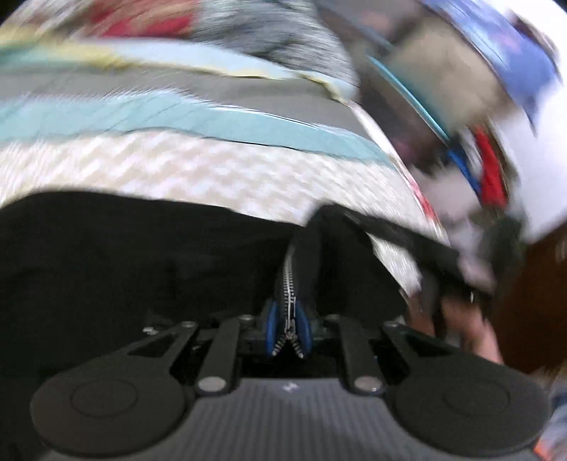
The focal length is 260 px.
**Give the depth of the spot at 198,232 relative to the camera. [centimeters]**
24

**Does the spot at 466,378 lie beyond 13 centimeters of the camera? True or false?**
false

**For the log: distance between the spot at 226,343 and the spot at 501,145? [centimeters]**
78

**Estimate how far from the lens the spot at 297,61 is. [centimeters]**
58

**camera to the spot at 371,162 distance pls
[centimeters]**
54

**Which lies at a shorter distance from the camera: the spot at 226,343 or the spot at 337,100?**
spot at 226,343

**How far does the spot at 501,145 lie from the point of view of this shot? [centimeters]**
50

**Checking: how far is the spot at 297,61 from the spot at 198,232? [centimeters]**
60

